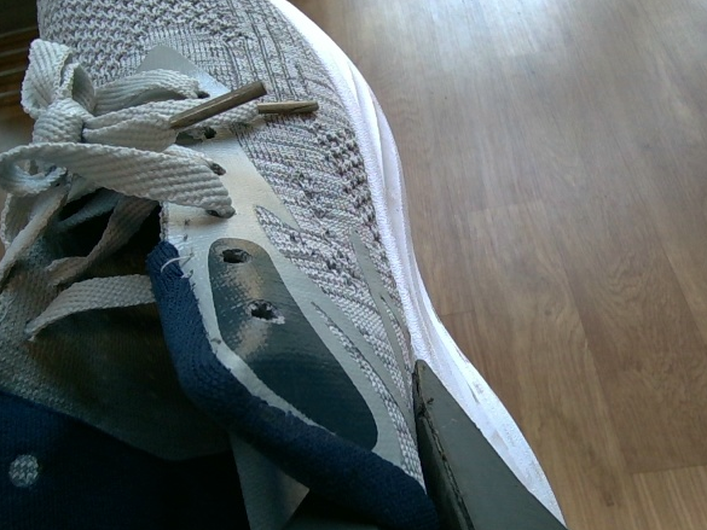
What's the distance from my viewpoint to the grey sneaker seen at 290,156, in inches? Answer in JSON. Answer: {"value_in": 4.3}
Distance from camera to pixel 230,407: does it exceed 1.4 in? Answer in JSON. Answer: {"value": true}
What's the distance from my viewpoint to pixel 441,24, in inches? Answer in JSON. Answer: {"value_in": 30.8}
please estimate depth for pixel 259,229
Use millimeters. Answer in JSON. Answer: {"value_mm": 83}
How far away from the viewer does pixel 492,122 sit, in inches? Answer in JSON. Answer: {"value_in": 26.3}
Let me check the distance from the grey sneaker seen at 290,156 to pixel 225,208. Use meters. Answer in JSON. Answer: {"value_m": 0.030}
